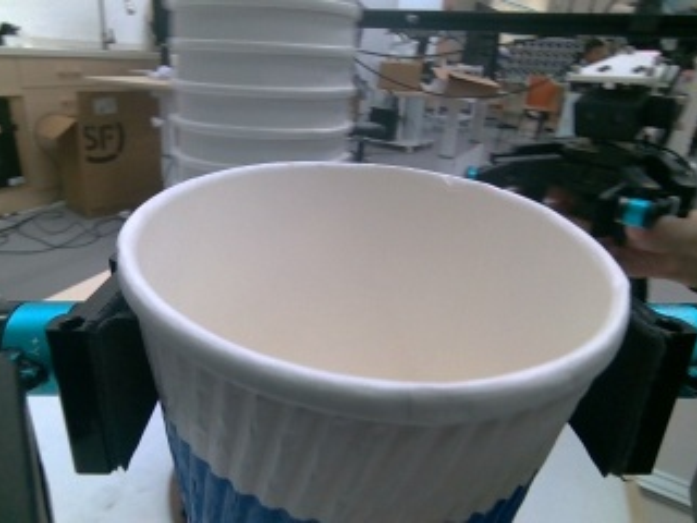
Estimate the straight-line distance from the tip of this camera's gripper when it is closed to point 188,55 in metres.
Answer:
0.12

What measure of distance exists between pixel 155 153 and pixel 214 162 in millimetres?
2735

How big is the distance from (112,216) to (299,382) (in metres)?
2.80

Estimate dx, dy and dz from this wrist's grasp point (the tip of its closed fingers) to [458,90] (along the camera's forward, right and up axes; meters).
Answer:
(2.410, 0.567, 0.898)

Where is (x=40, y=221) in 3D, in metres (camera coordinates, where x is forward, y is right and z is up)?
(2.366, -1.643, 0.215)

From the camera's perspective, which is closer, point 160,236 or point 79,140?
point 160,236

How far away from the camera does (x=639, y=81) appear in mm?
317

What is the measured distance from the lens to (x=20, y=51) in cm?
227.6

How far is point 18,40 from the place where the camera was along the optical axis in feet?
7.92

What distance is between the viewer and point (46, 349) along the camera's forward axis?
0.07 m

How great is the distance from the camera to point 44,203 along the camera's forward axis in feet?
8.41

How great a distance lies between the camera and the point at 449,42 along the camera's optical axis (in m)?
2.97

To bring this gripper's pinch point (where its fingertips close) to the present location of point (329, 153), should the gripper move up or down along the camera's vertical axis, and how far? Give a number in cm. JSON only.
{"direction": "up", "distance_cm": 5.3}

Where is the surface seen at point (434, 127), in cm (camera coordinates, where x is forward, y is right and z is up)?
(538.5, 94.4, 149.4)

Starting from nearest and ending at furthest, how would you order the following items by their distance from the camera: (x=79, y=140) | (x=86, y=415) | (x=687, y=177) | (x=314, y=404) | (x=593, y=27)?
(x=314, y=404) < (x=86, y=415) < (x=687, y=177) < (x=593, y=27) < (x=79, y=140)

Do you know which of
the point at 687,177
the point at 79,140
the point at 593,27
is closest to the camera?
the point at 687,177

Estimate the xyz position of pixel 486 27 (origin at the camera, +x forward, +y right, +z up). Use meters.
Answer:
(1.058, 0.298, 0.510)

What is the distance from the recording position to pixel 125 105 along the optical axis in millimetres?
2414

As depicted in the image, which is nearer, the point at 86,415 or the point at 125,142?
the point at 86,415

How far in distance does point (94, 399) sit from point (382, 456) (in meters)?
0.05

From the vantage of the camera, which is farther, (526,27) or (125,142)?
(125,142)

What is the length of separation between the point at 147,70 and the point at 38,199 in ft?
3.65

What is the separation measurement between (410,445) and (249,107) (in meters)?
0.16

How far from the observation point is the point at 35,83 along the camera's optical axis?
93.73 inches

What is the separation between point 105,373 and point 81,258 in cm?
226.2

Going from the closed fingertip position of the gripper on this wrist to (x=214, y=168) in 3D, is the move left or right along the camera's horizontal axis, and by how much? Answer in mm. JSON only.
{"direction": "left", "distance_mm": 53}

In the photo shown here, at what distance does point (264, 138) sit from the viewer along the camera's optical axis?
182 mm
